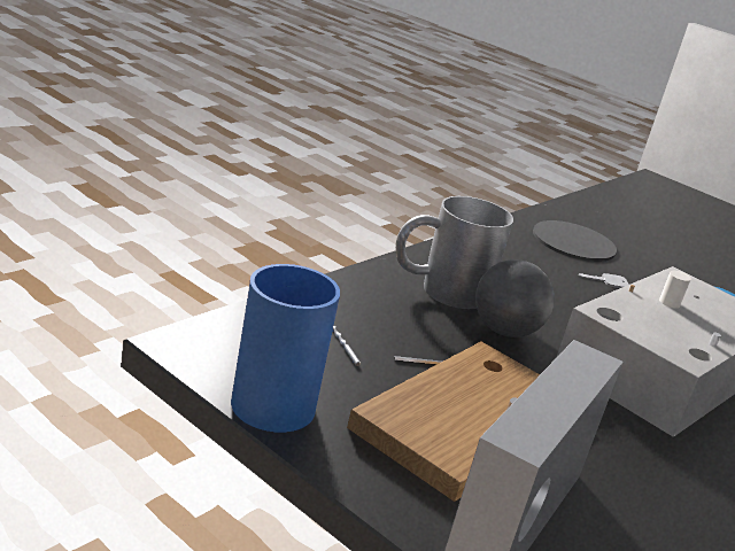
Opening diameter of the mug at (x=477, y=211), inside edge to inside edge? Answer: 6.9 centimetres
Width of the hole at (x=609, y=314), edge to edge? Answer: 2.4 centimetres
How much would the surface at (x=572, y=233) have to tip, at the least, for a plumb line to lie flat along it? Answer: 90°
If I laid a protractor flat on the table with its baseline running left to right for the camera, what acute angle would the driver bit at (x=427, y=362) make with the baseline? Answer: 7°
